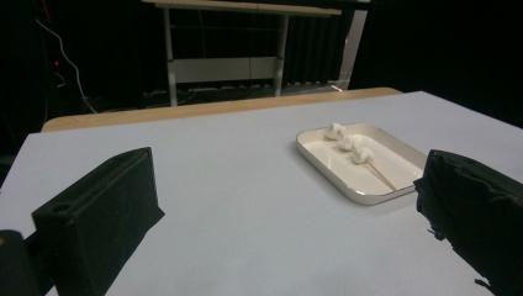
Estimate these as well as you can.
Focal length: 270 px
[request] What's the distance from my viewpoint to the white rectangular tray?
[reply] about 14.6 inches
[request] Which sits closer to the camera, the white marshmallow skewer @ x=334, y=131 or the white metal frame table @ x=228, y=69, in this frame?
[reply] the white marshmallow skewer
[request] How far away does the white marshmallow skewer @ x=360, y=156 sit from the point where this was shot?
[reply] about 13.8 inches
